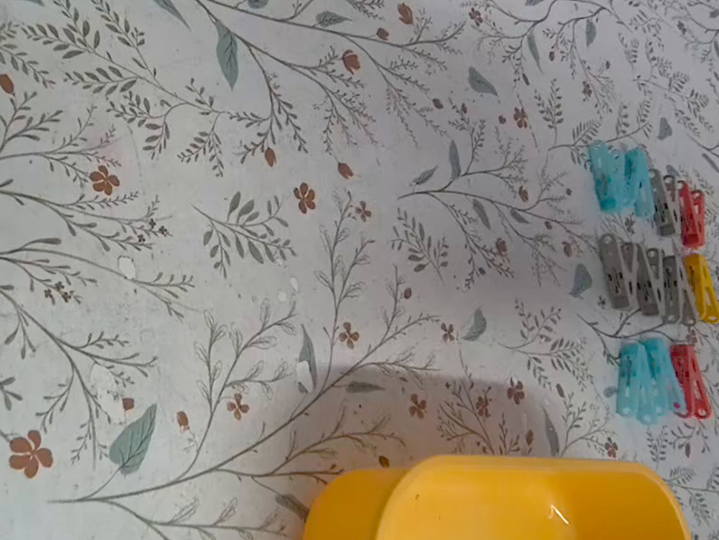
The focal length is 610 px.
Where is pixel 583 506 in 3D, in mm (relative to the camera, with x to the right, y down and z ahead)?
(134, 144, 463)

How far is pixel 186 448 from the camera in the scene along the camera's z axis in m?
0.290

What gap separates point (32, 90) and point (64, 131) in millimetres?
24

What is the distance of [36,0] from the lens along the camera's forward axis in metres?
0.274

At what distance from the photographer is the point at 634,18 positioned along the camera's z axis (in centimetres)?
72.0

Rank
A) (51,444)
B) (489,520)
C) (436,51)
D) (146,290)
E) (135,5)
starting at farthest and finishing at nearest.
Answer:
(436,51)
(489,520)
(135,5)
(146,290)
(51,444)

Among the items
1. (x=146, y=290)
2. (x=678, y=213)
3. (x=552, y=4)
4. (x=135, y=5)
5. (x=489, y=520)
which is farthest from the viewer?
(x=678, y=213)

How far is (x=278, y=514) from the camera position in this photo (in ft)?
1.054

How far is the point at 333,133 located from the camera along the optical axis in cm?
39.8

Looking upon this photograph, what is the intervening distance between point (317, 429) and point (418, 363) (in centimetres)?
9.0

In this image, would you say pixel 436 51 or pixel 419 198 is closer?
pixel 419 198

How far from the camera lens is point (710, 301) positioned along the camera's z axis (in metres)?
0.678

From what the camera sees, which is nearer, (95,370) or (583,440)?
(95,370)

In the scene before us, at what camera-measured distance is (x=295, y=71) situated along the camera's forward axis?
387 millimetres

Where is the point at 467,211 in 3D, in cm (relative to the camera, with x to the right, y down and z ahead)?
(6.9, -3.9, 47.5)

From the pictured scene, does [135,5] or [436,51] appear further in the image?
[436,51]

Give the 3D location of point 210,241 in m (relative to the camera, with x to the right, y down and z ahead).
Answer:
(-0.080, -0.014, 0.320)

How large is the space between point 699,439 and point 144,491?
20.20 inches

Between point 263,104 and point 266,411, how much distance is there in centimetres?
16.8

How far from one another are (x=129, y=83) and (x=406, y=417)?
24.6 centimetres

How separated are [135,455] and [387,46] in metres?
0.315

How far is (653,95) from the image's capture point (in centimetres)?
71.1

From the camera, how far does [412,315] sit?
1.360 ft
